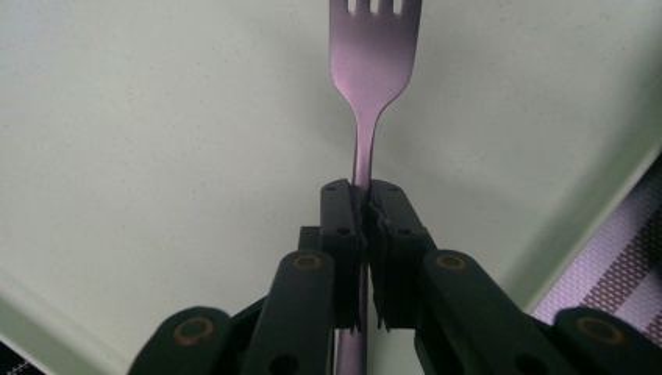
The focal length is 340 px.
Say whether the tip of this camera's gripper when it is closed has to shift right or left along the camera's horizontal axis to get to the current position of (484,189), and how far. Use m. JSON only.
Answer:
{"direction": "right", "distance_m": 0.049}

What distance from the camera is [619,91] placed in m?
0.12

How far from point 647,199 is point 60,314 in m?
0.25

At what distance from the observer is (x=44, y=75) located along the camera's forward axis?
0.15m

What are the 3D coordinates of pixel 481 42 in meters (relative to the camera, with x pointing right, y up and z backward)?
(0.055, 0.052, -0.123)

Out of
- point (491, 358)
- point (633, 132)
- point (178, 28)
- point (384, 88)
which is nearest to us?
point (491, 358)

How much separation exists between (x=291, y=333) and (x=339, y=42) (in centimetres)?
7.4

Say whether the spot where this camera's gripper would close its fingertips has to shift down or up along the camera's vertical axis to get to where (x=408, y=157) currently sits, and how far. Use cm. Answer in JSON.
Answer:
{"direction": "up", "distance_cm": 1.8}

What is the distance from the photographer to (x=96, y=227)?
15.2 cm

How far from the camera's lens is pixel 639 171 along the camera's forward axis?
107 mm

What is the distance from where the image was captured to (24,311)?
0.16m

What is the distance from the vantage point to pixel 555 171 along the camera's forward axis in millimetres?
122

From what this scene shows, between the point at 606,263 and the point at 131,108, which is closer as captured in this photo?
the point at 606,263

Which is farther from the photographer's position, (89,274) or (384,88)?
(89,274)

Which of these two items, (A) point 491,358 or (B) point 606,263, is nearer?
(A) point 491,358

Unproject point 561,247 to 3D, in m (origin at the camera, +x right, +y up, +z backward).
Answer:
(0.081, -0.021, -0.118)

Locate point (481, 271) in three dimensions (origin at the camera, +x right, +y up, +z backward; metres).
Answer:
(0.030, -0.017, -0.067)

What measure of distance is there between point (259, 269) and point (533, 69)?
0.13m

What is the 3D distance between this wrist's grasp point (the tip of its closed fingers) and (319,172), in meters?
0.03

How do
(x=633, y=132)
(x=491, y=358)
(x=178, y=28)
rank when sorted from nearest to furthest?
1. (x=491, y=358)
2. (x=633, y=132)
3. (x=178, y=28)

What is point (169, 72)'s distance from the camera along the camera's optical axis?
14.1cm

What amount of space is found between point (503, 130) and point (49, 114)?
0.631 ft

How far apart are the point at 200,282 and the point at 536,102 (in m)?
0.15

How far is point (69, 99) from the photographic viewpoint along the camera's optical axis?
5.88 inches

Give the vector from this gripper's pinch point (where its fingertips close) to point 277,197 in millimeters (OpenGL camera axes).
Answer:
(-31, 2, -26)

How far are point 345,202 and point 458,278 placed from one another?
35 millimetres

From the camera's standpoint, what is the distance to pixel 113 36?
144 mm
